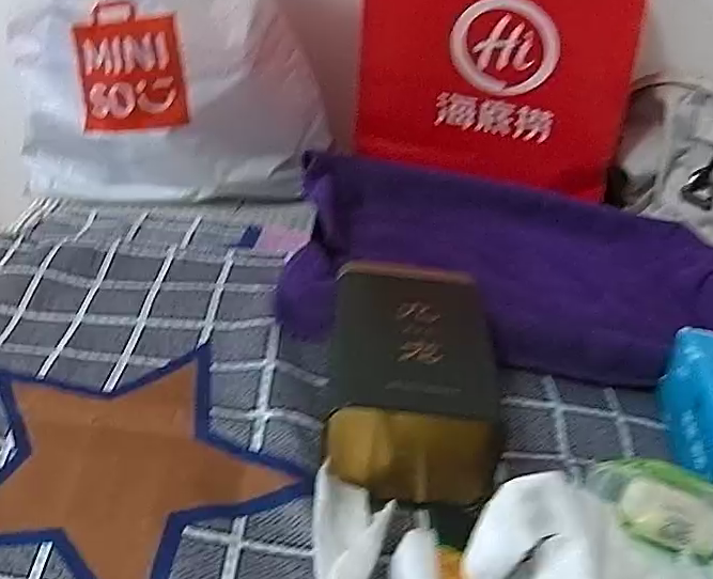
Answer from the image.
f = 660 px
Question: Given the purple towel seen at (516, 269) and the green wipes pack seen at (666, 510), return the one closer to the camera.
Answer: green wipes pack

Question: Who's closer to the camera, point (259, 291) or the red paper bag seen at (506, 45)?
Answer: point (259, 291)

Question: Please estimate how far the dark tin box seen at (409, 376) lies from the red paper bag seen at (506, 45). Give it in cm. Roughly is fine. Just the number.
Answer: 34

